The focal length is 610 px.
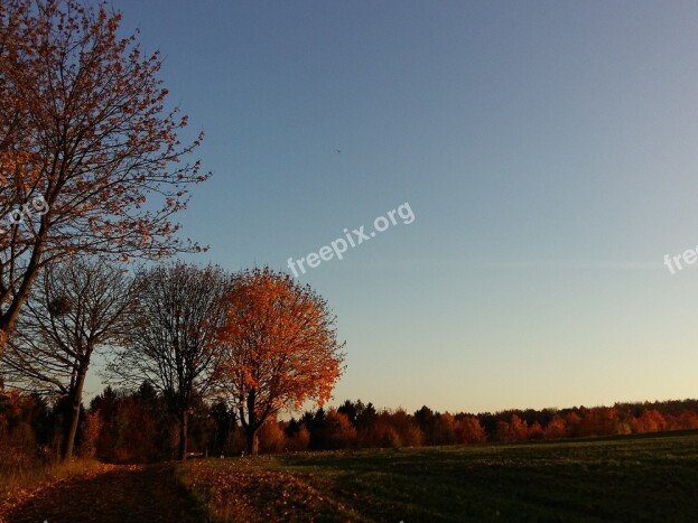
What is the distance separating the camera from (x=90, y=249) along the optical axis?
1642cm

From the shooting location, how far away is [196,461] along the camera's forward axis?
33.0 meters

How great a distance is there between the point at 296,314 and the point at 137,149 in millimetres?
26476

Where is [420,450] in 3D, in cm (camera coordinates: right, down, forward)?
(474, 1248, 3950)

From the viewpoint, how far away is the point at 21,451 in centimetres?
2765

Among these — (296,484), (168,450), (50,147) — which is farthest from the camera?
(168,450)

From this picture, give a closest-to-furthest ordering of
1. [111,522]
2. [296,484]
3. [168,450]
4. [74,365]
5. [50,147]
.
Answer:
[111,522]
[50,147]
[296,484]
[74,365]
[168,450]

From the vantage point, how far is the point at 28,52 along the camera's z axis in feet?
26.5

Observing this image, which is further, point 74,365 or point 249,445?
point 249,445

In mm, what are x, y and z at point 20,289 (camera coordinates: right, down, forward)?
(-9044, 787, 17151)

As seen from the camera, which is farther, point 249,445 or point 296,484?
point 249,445

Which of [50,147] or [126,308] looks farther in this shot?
[126,308]

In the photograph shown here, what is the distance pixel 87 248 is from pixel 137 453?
63.6 meters

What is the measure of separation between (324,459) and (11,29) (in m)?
27.1

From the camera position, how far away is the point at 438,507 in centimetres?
1577

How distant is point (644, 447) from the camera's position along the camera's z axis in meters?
31.0

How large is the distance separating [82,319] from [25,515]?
912 inches

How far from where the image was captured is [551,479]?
70.3ft

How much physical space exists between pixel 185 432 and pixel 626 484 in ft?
103

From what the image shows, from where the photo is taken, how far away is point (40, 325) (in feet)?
111

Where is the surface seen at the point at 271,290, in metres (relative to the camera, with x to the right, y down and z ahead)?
(-5.22, 2.01, 41.49)

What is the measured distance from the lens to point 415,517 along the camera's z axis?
46.1 ft

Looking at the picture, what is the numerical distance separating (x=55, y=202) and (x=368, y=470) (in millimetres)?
16502
